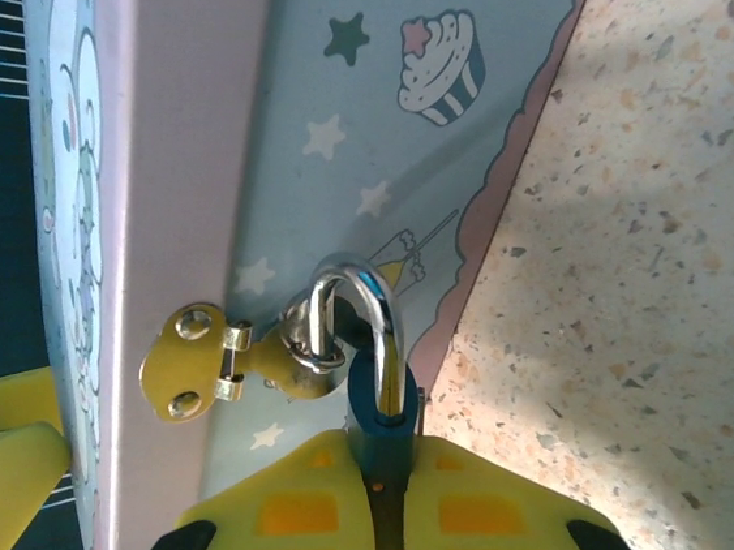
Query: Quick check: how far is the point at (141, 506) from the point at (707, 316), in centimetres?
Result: 10.2 centimetres
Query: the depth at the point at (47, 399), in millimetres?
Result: 229 millimetres
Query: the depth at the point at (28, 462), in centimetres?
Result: 13.8 centimetres
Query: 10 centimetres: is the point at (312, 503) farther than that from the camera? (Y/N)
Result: N
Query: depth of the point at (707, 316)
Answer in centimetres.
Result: 7.6 centimetres
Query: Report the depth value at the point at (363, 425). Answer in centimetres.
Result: 7.6 centimetres
